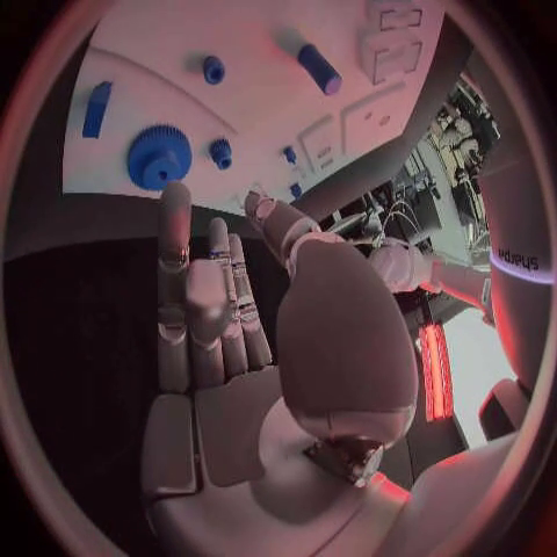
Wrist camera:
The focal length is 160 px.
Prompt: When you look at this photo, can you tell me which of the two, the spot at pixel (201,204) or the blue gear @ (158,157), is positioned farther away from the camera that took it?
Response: the spot at pixel (201,204)

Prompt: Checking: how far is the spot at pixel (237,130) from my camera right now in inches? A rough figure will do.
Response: approx. 5 inches

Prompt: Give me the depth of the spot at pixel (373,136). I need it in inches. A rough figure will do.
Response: approx. 8 inches

